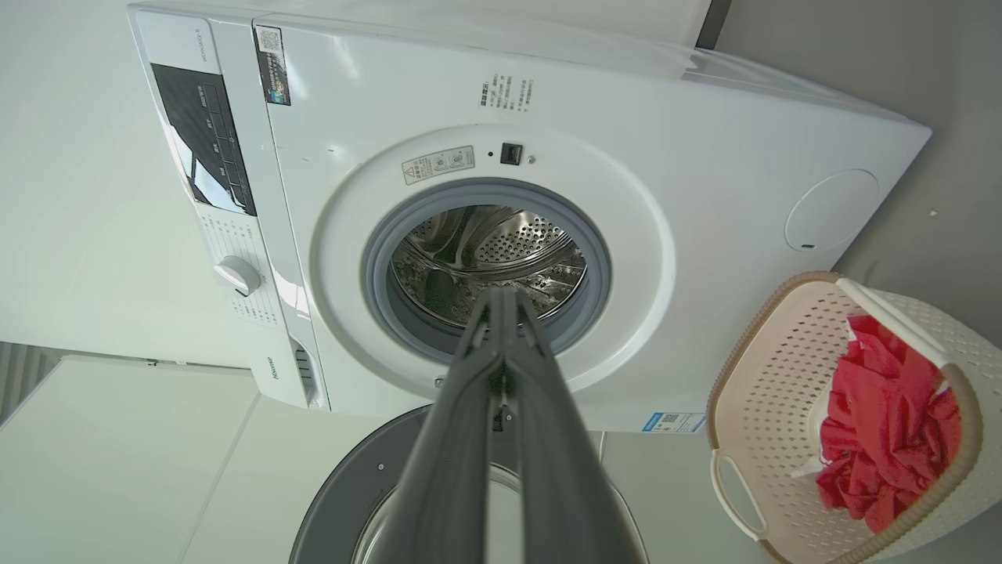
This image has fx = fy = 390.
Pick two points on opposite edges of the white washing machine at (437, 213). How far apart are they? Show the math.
Real size ≈ 82.6 cm
Edge pixels: (191, 199), (851, 239)
Size in pixels = sqrt((851 - 191)^2 + (239 - 199)^2) = 661 px
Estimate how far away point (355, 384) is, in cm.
65.3
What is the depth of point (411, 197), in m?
0.459
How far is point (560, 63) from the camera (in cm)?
35.2
